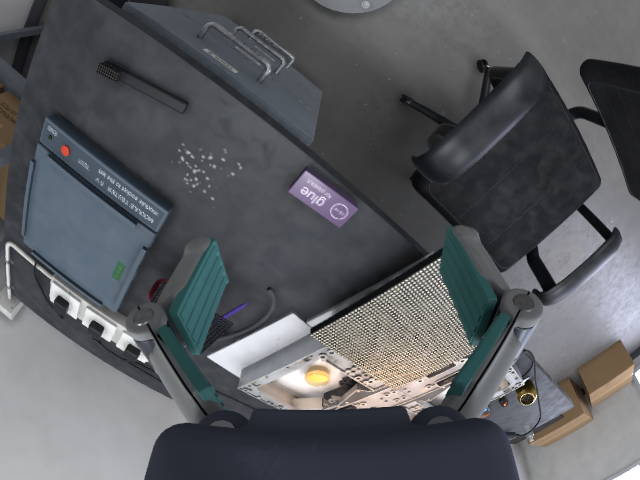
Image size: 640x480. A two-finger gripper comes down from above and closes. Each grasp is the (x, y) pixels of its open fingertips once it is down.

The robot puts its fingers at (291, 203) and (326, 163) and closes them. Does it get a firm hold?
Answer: Yes

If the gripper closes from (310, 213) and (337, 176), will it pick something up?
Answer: Yes

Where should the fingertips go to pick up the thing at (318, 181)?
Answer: [[309, 210], [338, 179]]

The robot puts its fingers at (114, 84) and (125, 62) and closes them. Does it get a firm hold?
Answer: Yes

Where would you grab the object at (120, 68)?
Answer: [[138, 97], [148, 71]]

